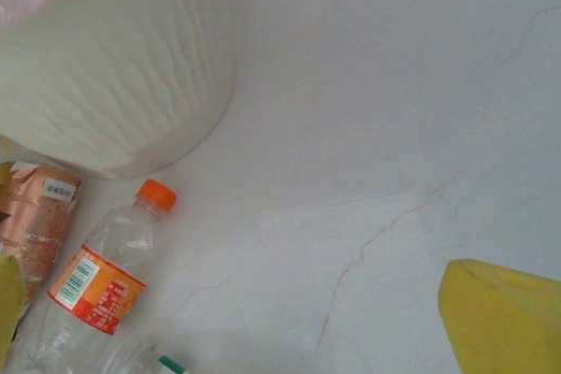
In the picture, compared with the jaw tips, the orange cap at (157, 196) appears higher.
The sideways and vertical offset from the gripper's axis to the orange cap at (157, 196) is 57 millimeters left and 128 millimeters down.
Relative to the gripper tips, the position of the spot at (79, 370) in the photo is lower.
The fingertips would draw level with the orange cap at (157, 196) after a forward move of 207 millimeters.
